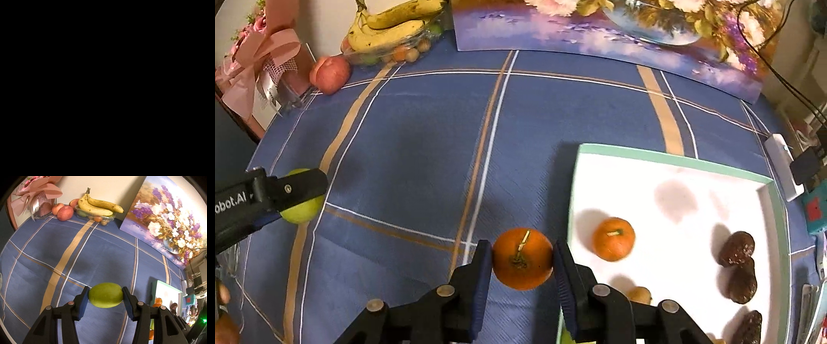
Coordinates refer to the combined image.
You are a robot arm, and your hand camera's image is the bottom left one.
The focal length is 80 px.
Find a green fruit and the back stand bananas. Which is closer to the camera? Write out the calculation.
Green fruit: at (105, 296), depth ≈ 9.3 cm
Back stand bananas: at (99, 205), depth ≈ 27.3 cm
Depths: 9.3 < 27.3
Answer: green fruit
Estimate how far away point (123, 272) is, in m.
0.249
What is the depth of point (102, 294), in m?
0.094
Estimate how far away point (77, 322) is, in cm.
15.6
